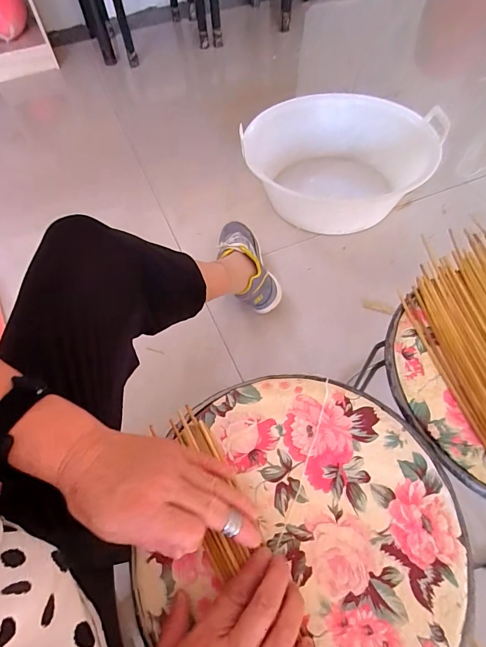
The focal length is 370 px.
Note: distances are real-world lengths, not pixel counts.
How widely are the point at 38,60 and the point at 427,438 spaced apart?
2087mm

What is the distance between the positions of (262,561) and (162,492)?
101mm

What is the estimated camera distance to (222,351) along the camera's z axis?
0.793m

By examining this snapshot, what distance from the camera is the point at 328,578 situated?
300 mm

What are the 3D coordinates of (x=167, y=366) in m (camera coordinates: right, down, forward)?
(-0.159, 0.091, 0.781)

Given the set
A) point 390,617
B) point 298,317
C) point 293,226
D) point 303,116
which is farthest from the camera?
point 303,116

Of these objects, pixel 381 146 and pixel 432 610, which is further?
pixel 381 146

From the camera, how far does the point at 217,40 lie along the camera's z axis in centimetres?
170.0

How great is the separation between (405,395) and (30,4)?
82.01 inches

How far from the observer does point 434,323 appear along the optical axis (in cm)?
42.4

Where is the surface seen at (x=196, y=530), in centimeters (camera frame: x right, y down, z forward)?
(-3.4, 15.1, 27.0)

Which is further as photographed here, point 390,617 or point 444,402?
point 444,402

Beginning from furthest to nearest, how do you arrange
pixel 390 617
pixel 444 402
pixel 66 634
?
pixel 444 402
pixel 390 617
pixel 66 634

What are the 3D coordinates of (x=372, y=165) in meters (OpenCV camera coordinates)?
(0.363, -0.444, 1.047)

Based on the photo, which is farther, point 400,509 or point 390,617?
point 400,509

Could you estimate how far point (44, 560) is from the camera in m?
0.262

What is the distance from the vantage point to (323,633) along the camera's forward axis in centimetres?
28.1

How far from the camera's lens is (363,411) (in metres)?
0.370

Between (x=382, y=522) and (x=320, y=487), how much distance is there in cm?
5.7

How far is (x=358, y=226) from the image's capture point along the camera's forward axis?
3.032 ft

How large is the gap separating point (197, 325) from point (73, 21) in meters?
2.114

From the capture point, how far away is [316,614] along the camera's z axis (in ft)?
0.943

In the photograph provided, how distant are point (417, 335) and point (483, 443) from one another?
0.408 feet
